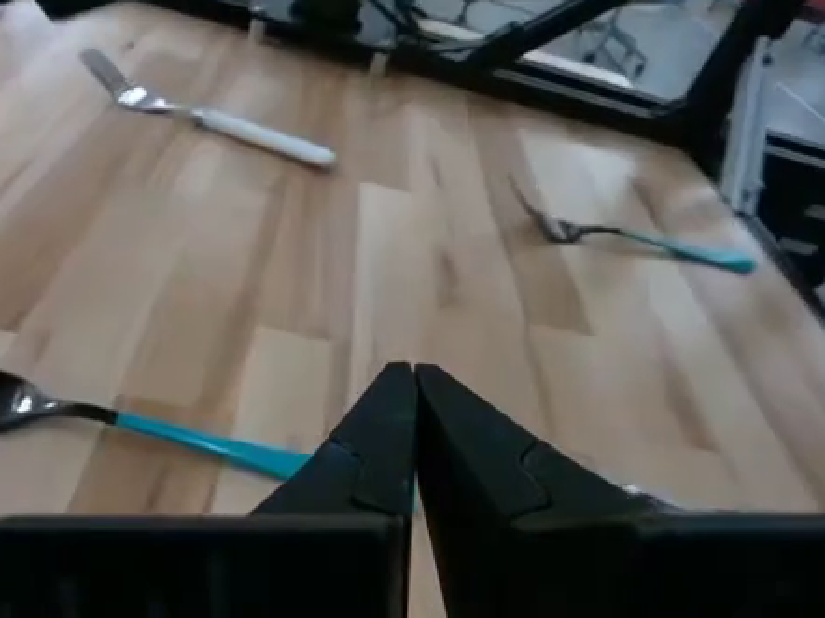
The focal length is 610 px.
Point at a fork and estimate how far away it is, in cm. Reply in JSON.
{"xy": [131, 96], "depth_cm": 38.8}
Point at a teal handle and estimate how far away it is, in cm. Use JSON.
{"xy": [277, 462], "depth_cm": 21.8}
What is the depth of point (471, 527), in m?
0.071
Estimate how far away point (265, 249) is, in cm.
30.9
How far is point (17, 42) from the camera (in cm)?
40.1
